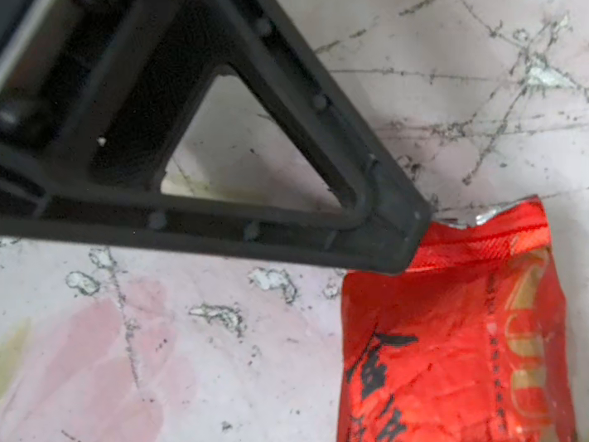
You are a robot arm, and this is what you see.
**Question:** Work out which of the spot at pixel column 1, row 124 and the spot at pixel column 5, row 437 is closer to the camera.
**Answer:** The spot at pixel column 1, row 124 is closest.

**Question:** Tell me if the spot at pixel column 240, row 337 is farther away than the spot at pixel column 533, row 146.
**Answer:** yes

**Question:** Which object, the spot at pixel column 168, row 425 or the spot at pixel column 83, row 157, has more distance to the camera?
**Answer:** My answer is the spot at pixel column 168, row 425.

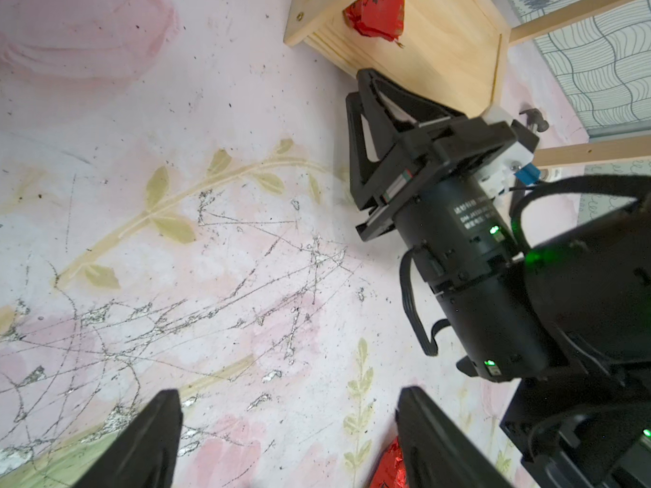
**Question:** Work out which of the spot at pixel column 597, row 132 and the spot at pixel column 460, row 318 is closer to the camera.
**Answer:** The spot at pixel column 460, row 318 is closest.

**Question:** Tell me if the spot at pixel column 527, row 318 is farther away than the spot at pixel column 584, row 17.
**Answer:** no

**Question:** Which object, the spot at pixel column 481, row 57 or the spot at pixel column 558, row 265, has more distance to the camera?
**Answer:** My answer is the spot at pixel column 481, row 57.

